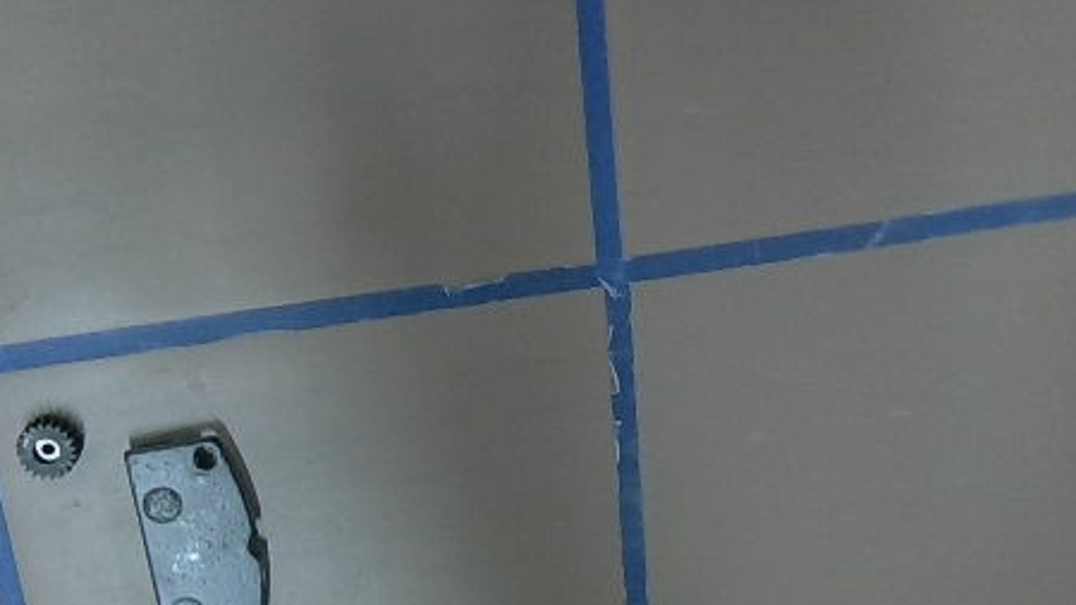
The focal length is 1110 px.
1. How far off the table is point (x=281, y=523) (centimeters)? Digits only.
0.0
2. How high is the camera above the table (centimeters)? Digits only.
40.3
